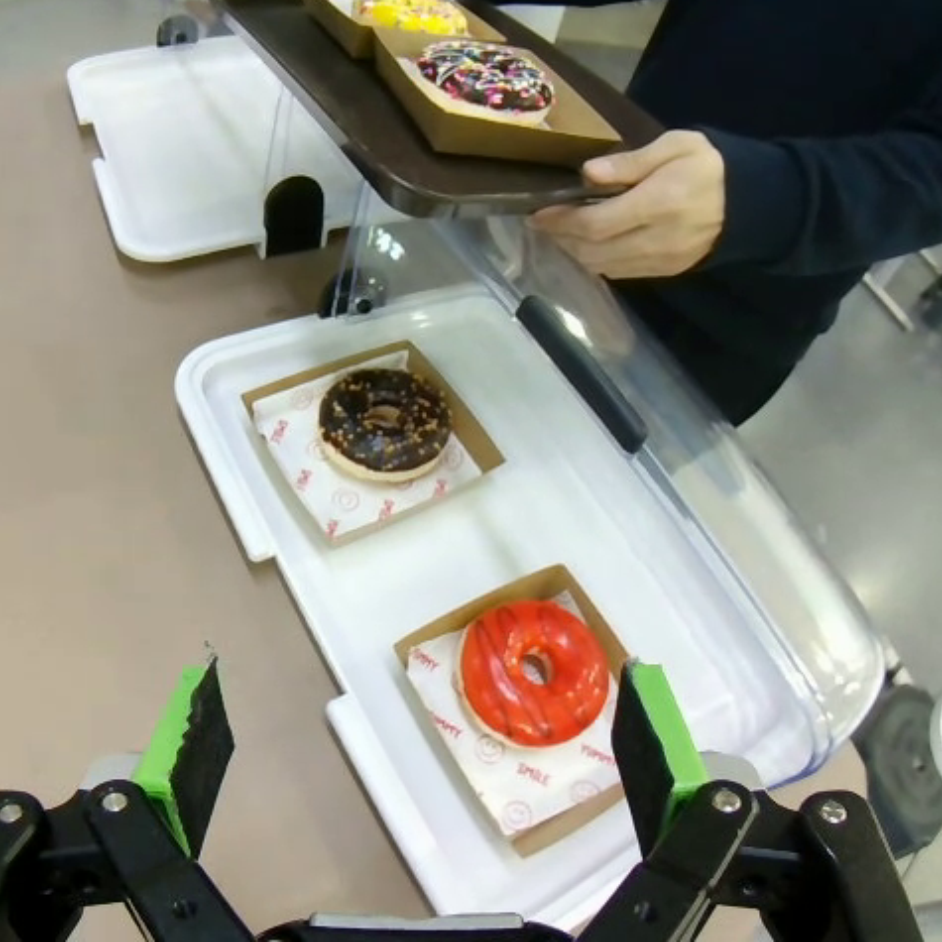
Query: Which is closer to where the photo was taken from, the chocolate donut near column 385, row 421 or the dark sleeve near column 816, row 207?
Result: The dark sleeve.
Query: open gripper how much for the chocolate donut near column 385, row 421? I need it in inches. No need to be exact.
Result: 4 in.
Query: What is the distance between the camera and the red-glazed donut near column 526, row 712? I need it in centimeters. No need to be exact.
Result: 39 cm.
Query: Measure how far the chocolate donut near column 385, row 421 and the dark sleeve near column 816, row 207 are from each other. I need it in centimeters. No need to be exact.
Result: 32 cm.
